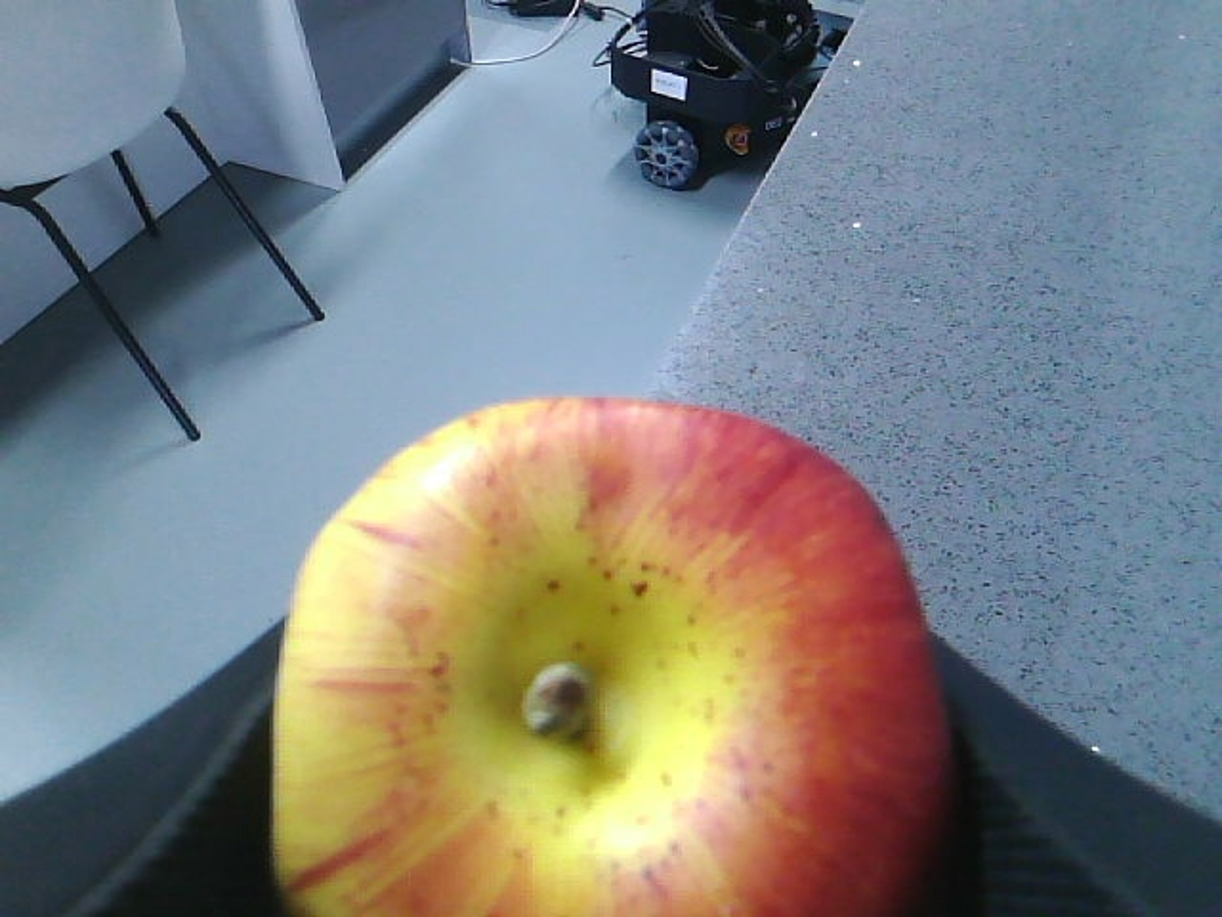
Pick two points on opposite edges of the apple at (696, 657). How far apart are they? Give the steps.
True span ≈ 5.9 cm
Edge pixels: (283, 657), (932, 657)
Apparent span = 932 - 283 = 649 px
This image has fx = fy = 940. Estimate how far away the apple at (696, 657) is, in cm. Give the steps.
Depth = focal length × true span / apparent span = 940 × 5.9 / 649 = 8.5 cm
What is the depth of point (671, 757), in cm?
8.3
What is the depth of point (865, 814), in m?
0.08
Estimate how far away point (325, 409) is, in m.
1.75
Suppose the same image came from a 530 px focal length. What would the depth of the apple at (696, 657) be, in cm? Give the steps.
Depth = focal length × true span / apparent span = 530 × 5.9 / 649 = 4.8 cm
